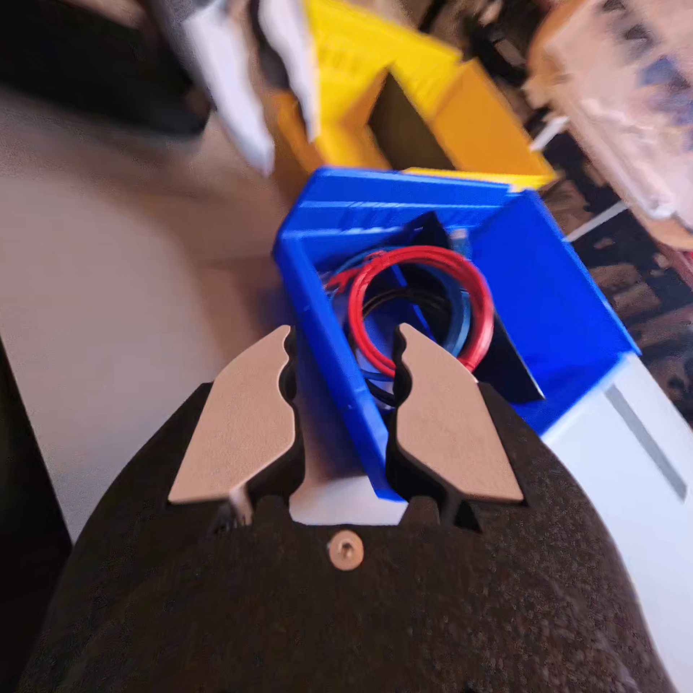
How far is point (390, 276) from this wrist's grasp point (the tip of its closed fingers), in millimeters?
182

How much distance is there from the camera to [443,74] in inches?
15.93

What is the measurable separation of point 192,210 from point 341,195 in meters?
0.137

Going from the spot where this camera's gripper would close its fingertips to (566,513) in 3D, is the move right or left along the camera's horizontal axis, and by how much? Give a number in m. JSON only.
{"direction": "right", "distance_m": 0.045}

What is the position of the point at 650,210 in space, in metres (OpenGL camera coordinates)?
(0.350, 0.157, -0.335)

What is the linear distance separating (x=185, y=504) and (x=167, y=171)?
0.295 metres

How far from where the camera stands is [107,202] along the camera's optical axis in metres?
0.221

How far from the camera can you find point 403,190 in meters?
0.232

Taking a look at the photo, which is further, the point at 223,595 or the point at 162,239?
the point at 162,239

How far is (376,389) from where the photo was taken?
0.240 meters

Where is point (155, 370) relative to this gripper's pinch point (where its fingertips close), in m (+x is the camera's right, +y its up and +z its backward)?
(-0.127, -0.024, -0.050)

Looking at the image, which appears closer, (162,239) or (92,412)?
(92,412)

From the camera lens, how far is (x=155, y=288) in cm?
21.3

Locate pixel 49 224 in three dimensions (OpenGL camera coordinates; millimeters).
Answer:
(-203, 83, -199)

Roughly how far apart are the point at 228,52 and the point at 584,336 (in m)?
0.400

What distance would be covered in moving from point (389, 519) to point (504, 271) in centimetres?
31.3

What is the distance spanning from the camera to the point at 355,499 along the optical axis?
0.713 feet

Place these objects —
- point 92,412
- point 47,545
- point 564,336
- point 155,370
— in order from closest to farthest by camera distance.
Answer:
1. point 47,545
2. point 92,412
3. point 155,370
4. point 564,336

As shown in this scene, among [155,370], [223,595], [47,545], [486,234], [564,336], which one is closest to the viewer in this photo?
[223,595]

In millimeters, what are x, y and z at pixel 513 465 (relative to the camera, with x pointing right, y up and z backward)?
(39, -28, -68)

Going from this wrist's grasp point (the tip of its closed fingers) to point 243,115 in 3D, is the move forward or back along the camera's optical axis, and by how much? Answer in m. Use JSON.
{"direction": "forward", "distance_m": 0.058}

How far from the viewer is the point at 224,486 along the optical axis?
63 mm

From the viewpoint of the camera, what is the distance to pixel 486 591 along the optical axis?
0.147ft

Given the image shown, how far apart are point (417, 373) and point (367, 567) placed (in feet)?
0.196

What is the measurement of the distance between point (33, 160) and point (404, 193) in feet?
0.899

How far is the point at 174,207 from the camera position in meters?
0.244

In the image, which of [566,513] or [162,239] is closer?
[566,513]
